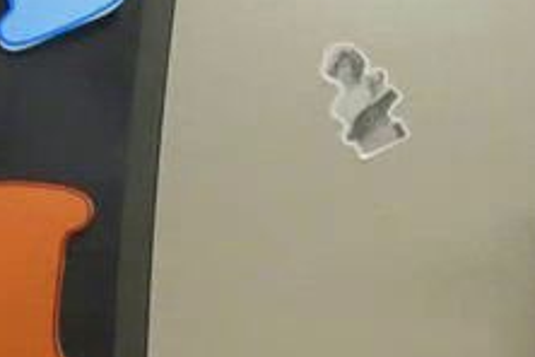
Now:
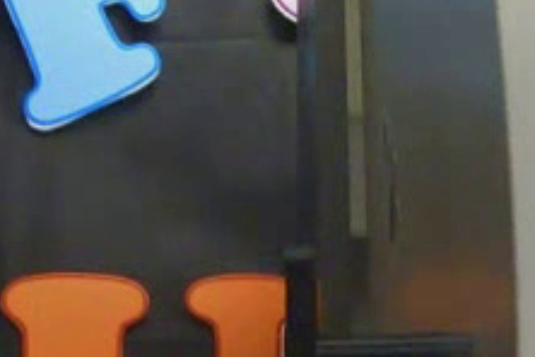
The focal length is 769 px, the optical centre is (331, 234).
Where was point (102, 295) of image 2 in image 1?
[51, 204]
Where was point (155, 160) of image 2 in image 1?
[112, 80]
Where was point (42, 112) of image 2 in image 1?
[12, 34]
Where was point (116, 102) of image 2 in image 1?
[81, 26]
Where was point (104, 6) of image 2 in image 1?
out of view
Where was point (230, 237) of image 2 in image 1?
hidden
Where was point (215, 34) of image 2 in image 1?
out of view
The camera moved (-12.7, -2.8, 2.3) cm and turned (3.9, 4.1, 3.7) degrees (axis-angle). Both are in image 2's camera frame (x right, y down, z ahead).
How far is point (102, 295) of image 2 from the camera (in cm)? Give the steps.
In image 1: (51, 204)
Lens distortion: too large to triangulate
Estimated depth ≈ 72.5 cm
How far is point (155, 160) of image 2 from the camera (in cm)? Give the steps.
In image 1: (112, 80)
Lens distortion: too large to triangulate
Estimated depth ≈ 77.6 cm
